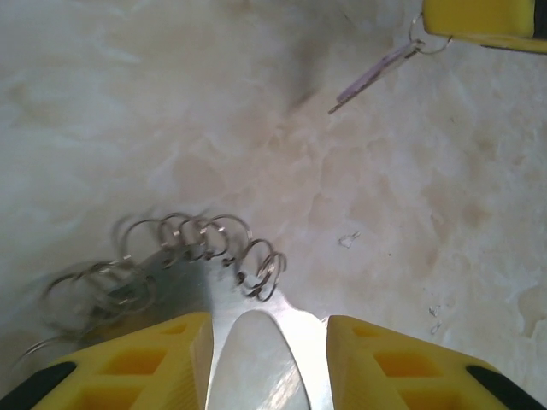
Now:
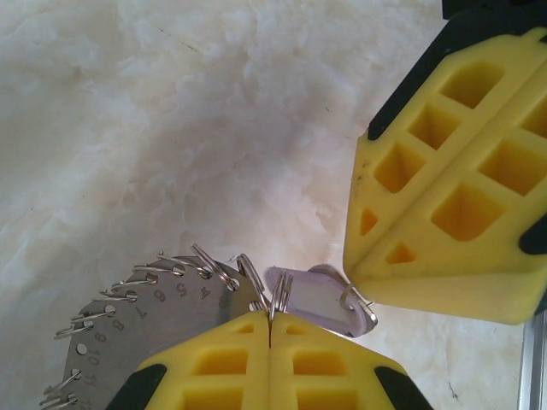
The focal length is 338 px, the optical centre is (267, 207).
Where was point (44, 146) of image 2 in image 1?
[206, 63]
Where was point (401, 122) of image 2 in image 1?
moved
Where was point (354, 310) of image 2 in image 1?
moved
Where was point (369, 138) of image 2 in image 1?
moved
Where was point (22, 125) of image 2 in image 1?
[190, 35]
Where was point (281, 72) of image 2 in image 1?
[418, 70]
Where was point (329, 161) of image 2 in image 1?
[447, 170]
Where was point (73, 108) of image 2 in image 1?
[237, 36]
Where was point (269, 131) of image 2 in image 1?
[402, 122]
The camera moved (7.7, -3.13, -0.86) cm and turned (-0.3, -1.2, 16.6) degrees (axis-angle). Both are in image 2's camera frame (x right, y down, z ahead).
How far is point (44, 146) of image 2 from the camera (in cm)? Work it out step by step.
Same point in image 1: (206, 63)
Lens distortion: small
Without the rotation = (206, 63) rotated by (0.3, 1.2, -16.6) degrees = (174, 84)
Parallax in x = 174 - 44 = 130 px
Pixels from centre = 174 - 267 = -93 px
Depth = (focal length × move right - pixels from centre × move ahead) / parallax = (338 × 7.7 - (-93) × (-0.86)) / 130 = (2602.6 - 79.98) / 130 = 2522.62 / 130 = 19.4 cm
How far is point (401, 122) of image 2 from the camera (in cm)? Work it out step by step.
Same point in image 1: it moved, so can't triangulate
Depth ≈ 8.2 cm
